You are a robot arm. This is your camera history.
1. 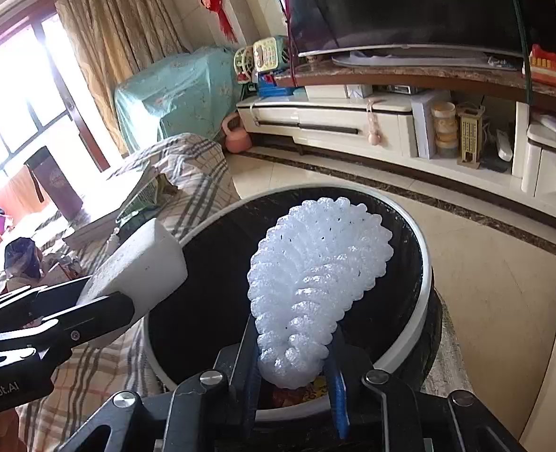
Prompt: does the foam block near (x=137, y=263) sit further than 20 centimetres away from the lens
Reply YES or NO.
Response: NO

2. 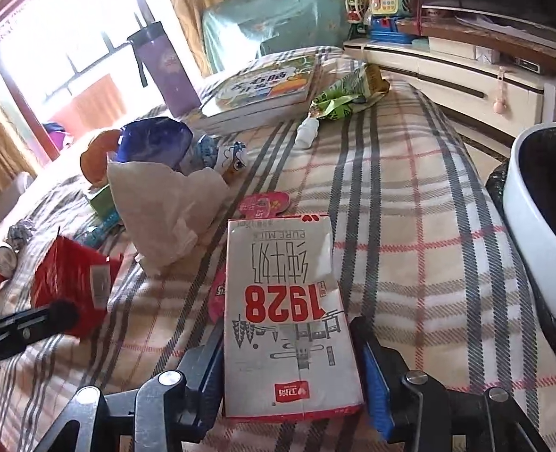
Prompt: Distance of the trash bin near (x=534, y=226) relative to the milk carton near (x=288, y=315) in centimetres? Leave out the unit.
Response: 11.6

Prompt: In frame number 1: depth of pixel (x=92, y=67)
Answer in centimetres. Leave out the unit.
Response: 180.8

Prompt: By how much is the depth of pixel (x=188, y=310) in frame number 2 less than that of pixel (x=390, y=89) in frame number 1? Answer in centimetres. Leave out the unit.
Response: 86.4

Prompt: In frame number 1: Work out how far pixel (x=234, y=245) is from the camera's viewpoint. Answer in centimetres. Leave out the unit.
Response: 27.2

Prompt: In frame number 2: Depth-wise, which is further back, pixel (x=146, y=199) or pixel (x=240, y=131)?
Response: pixel (x=240, y=131)

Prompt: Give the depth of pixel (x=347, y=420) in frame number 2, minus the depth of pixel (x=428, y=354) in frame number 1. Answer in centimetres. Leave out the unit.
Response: -3.5

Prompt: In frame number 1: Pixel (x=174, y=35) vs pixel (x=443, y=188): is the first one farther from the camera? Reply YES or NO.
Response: YES

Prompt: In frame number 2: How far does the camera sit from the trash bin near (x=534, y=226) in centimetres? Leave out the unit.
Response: 9.3

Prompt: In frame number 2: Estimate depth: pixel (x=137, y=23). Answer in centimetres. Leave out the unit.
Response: 276.8

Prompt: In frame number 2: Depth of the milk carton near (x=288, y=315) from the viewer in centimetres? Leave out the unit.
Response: 10.0

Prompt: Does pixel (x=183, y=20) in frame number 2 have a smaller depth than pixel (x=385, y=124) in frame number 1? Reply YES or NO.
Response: NO

